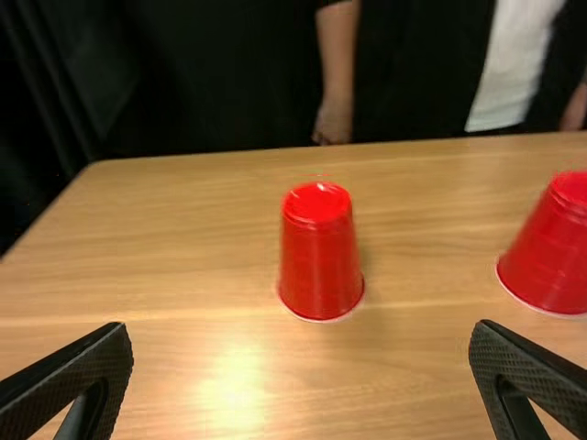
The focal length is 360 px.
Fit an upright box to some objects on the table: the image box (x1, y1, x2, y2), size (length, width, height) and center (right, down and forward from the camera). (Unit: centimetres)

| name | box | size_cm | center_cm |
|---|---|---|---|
| red plastic cup | [279, 182, 364, 322] | [7.2, 7.2, 11.2] | [2.5, 3.7, 34.1] |

